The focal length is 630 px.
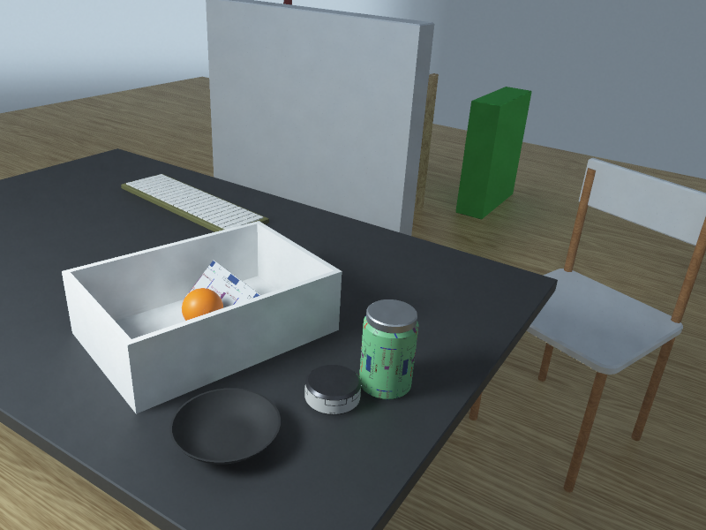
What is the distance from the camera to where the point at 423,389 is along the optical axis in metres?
0.999

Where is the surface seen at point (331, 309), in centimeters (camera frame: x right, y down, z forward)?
(-3.8, 7.8, 110.4)

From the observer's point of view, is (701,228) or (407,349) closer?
(407,349)

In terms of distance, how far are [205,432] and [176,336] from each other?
0.467 ft

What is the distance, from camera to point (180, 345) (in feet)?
3.007

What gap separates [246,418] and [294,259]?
0.354 meters

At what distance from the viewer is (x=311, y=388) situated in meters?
0.932

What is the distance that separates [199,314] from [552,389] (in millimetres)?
1653

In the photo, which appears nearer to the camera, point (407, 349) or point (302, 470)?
point (302, 470)

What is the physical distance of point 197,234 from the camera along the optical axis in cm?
146.4

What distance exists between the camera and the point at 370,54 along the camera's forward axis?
2051mm

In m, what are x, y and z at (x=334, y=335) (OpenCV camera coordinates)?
(-0.034, 0.125, 1.123)

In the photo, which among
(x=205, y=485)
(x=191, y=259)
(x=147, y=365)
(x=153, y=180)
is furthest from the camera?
(x=153, y=180)

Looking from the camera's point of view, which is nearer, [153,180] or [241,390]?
[241,390]

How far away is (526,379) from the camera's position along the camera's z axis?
2346 mm

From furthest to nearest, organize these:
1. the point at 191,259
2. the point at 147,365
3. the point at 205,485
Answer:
the point at 191,259
the point at 147,365
the point at 205,485

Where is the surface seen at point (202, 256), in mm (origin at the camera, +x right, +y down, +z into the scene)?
(-284, -16, 1187)

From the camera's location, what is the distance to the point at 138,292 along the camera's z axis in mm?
1126

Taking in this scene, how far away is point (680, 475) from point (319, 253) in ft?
4.578

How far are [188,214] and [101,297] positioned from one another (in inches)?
19.10

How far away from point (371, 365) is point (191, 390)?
0.278 m

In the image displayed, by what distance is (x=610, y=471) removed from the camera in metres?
1.951

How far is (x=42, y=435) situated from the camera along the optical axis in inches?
33.93
